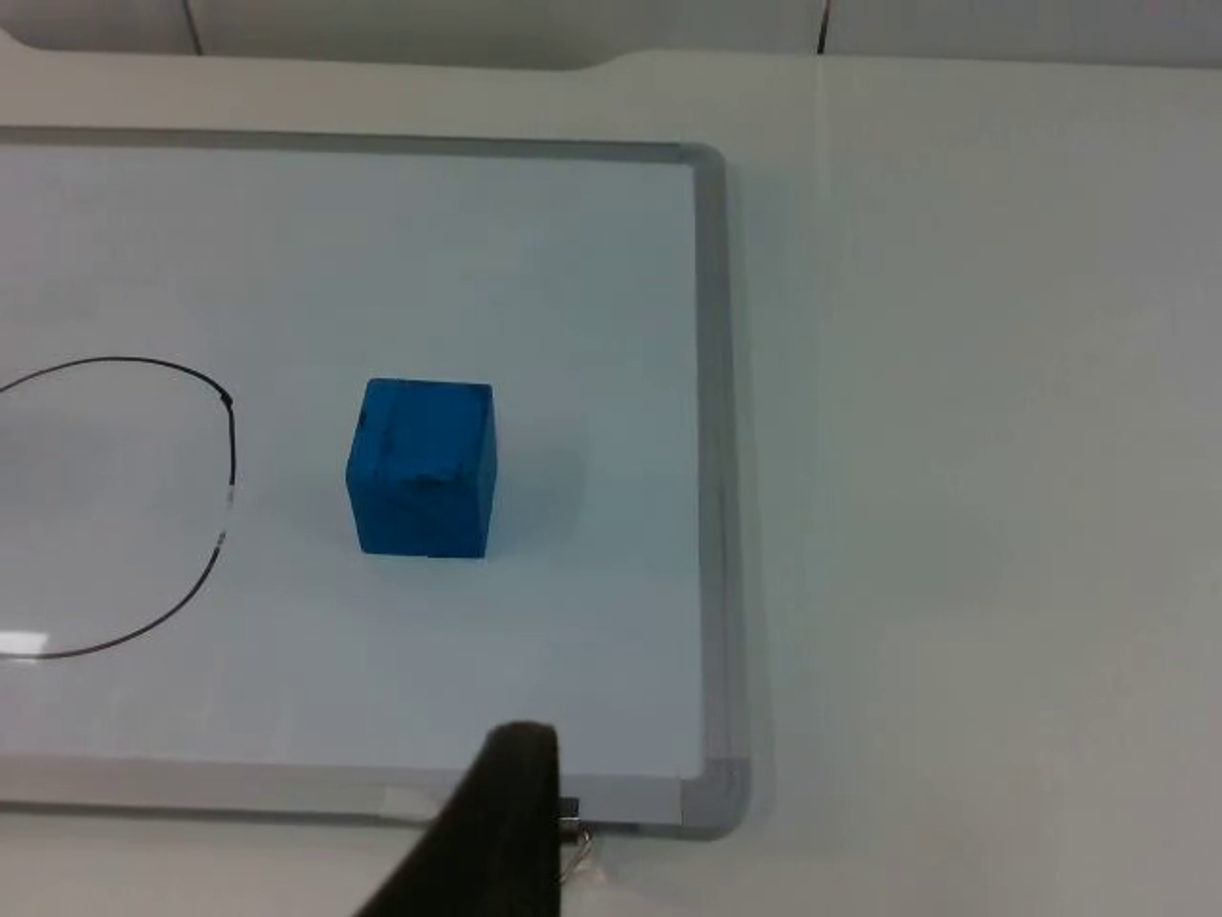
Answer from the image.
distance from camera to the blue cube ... 0.43 m.
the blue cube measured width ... 0.06 m.
